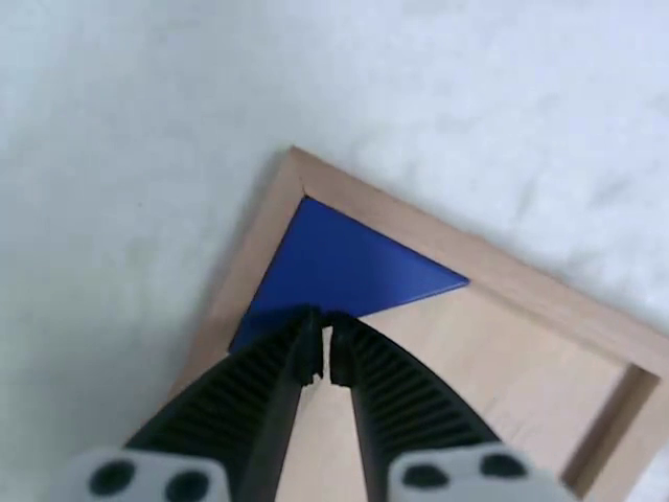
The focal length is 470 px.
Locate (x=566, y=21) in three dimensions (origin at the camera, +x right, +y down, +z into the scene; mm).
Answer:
(66, -62, 132)

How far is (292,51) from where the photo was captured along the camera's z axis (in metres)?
0.138

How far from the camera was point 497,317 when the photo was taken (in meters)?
0.140

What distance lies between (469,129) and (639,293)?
0.226ft

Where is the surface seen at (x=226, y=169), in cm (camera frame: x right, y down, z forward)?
(-3.1, -2.2, 14.3)

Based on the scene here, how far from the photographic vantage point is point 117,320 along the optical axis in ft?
0.496

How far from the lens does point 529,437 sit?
14.4cm

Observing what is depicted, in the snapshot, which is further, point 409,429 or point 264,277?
point 264,277

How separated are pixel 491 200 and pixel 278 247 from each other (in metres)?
0.064

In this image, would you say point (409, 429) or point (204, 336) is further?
point (204, 336)

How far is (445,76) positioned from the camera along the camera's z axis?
0.136 meters

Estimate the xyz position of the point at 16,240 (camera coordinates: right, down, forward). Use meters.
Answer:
(-0.099, -0.001, 0.151)

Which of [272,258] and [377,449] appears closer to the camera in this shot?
[377,449]

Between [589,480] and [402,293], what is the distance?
80 millimetres

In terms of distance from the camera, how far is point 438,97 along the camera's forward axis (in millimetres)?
137

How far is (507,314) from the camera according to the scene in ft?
0.459

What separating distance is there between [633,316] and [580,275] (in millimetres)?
20

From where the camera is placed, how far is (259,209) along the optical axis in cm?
13.7

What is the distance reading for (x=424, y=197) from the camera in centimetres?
14.1

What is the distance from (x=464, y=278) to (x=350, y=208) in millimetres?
38

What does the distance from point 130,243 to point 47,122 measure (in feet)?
0.145
